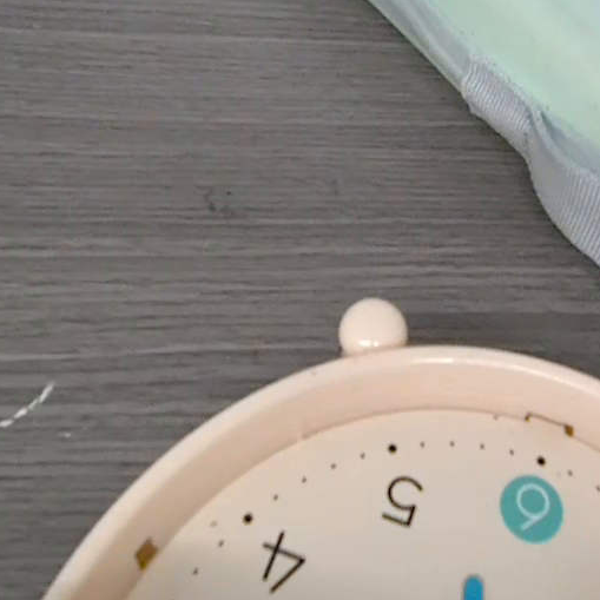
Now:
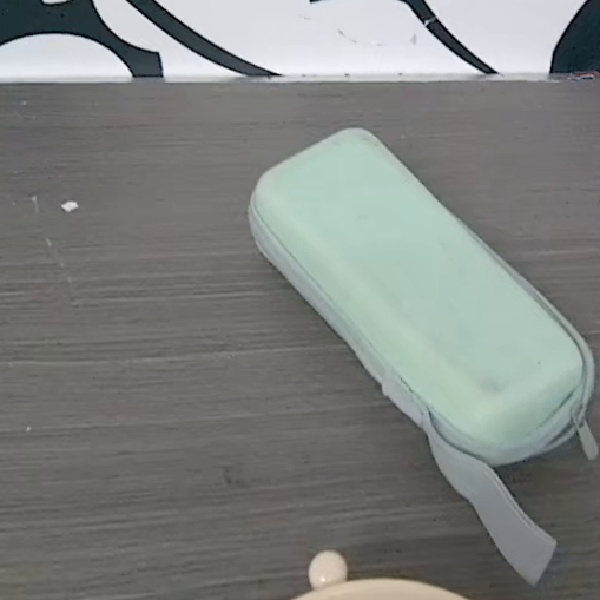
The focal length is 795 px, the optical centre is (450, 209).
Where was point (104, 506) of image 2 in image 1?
[11, 221]
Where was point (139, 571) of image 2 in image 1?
[59, 319]
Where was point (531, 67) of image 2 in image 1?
out of view
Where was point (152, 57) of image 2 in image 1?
out of view
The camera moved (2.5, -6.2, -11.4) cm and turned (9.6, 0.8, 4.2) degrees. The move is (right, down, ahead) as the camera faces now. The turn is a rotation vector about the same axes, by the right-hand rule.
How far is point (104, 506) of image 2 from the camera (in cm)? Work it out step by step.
In image 1: (11, 221)
Lens distortion: small, but non-square pixels can throw off triangulation
Estimated depth ~ 29.2 cm
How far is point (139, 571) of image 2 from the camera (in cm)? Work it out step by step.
In image 1: (59, 319)
Lens distortion: small, but non-square pixels can throw off triangulation
Estimated depth ~ 27.6 cm
